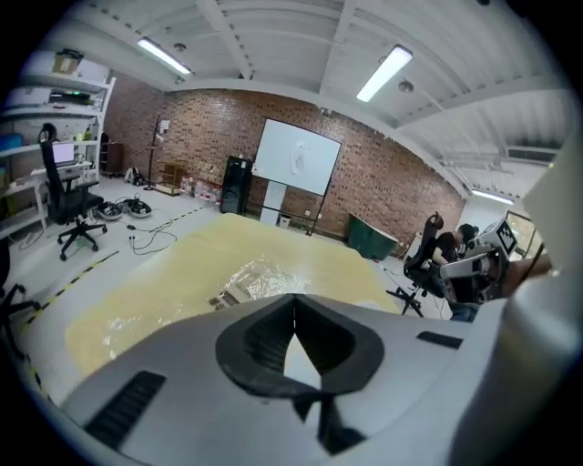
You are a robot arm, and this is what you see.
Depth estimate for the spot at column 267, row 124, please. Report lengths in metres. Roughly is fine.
1.69
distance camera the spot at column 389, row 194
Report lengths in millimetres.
2619
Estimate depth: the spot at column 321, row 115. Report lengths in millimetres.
2127
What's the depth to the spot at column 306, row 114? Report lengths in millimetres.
2126
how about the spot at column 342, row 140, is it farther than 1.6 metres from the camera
Yes
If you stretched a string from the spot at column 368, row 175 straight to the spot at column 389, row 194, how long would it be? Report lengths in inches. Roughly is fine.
27
